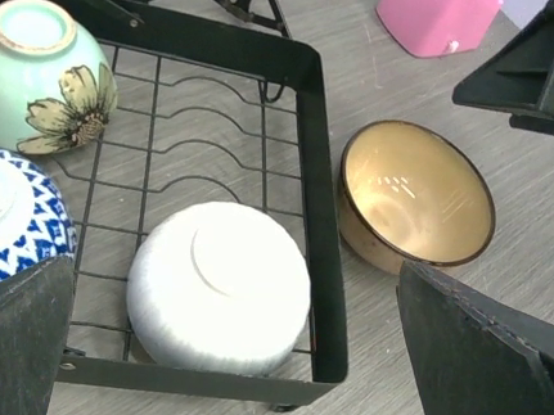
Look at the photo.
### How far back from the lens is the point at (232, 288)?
30.2 centimeters

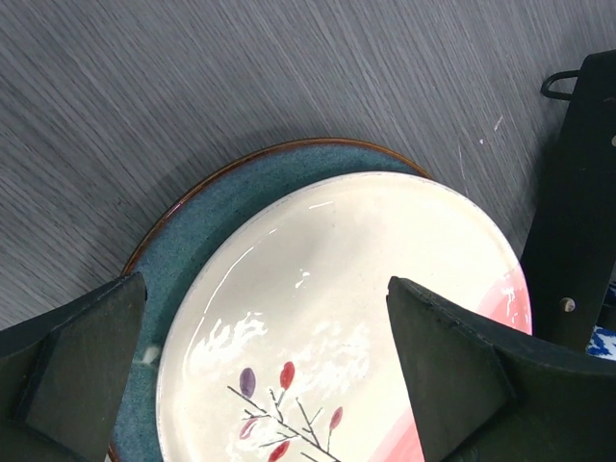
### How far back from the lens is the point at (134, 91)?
17.0 centimeters

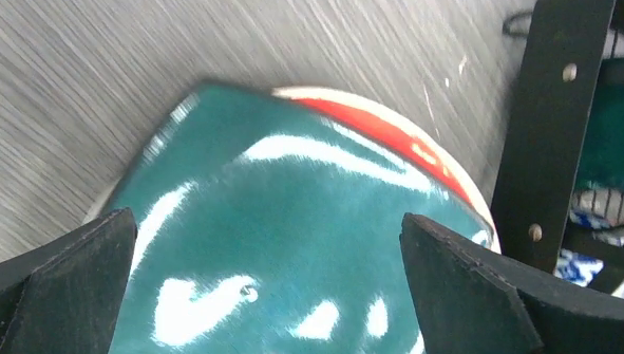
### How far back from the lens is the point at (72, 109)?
20.4 centimeters

